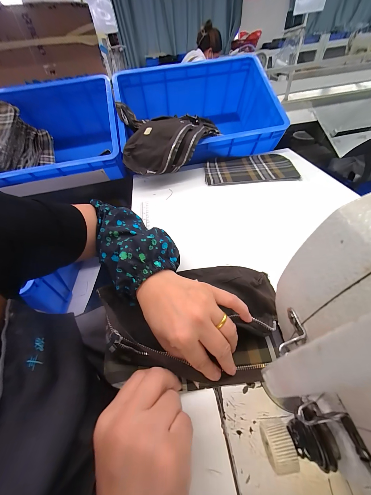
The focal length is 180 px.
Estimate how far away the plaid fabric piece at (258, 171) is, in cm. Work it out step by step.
Opposite edges: (204, 173), (295, 167)
Actual size ≈ 27.5 cm
Size in the image = √((295 − 204)² + (173 − 167)²) = 91 px
Depth = focal length × actual size / size in the image = 180 × 27.5 / 91 = 54.4 cm
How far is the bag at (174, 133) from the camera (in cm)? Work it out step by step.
Opposite edges: (117, 114), (220, 133)
Actual size ≈ 32.9 cm
Size in the image = √((220 − 117)² + (133 − 114)²) = 105 px
Depth = focal length × actual size / size in the image = 180 × 32.9 / 105 = 56.4 cm
